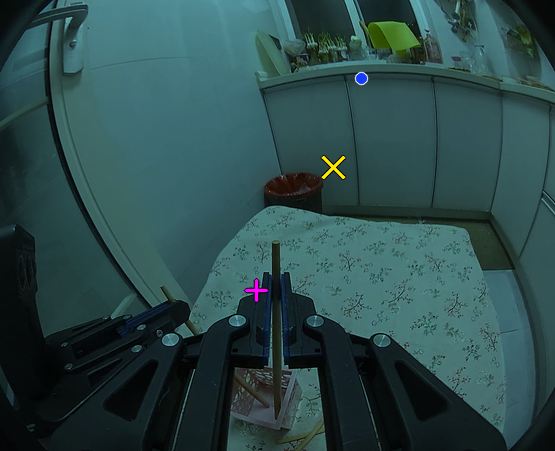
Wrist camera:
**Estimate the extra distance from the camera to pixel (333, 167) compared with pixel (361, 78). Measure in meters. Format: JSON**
{"answer_m": 0.299}

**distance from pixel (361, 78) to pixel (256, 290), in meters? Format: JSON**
{"answer_m": 0.891}

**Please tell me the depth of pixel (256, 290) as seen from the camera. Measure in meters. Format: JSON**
{"answer_m": 0.428}

